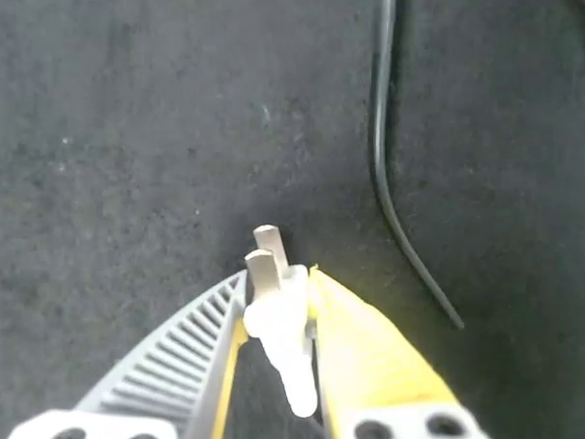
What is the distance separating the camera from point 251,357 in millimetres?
121

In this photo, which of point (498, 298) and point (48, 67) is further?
point (498, 298)

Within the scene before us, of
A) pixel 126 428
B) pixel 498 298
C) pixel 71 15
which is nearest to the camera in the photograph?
pixel 126 428

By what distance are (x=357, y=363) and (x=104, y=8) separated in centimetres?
9.9

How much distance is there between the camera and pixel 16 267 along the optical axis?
0.112 metres

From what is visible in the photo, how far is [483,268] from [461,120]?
4.1 centimetres

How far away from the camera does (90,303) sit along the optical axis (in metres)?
0.116

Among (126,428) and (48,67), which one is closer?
(126,428)

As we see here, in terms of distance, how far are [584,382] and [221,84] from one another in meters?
0.134

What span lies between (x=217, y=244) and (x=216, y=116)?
3.3 cm

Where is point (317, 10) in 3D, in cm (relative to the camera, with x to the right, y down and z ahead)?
(0.6, -5.1, 10.7)

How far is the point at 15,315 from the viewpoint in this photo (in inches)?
4.52

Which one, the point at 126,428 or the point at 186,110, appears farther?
the point at 186,110

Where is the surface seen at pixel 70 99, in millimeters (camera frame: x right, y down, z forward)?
(-54, -29, 106)

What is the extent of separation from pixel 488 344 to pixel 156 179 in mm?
103

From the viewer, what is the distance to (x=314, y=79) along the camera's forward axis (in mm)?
110

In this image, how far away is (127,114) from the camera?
108 mm

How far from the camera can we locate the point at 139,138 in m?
0.109

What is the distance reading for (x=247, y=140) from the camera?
0.111 m

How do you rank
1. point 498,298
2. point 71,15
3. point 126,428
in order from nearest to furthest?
point 126,428
point 71,15
point 498,298

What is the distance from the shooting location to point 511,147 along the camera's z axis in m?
0.117

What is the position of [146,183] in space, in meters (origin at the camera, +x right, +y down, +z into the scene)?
(-0.037, -0.009, 0.111)
